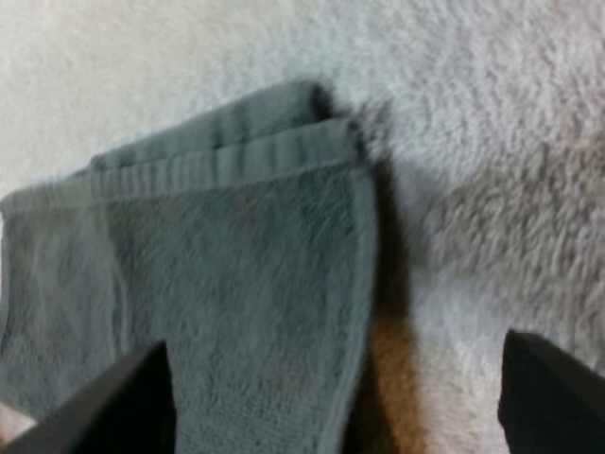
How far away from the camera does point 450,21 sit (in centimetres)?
14.9

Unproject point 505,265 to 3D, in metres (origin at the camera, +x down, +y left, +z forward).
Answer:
(0.007, -0.049, 0.145)

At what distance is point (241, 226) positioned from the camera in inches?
8.38

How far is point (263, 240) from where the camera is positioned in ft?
0.672

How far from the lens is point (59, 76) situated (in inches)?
12.67

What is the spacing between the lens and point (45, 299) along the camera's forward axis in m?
0.369

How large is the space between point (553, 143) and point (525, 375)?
6.1 centimetres

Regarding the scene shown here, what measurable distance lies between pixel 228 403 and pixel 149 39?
0.519 feet

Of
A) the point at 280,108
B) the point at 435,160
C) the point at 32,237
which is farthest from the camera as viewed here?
the point at 32,237

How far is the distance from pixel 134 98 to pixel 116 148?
0.095 feet

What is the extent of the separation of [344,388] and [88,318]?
0.640ft

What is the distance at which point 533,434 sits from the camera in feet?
0.309

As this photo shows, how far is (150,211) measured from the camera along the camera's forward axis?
10.15 inches

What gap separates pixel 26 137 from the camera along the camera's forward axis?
368 mm

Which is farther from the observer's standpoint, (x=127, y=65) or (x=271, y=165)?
(x=127, y=65)

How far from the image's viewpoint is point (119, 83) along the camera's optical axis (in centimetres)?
27.5

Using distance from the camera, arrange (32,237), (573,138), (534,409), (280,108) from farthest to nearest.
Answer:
(32,237) > (280,108) > (573,138) > (534,409)

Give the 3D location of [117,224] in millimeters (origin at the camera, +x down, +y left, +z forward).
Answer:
(-6, 93, 282)

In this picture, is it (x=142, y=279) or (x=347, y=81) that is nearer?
(x=347, y=81)

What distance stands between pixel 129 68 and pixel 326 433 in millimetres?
183

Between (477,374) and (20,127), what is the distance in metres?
0.337

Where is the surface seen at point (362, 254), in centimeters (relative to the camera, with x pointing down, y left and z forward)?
(0.6, -1.6, 17.4)

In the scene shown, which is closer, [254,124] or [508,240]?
[508,240]
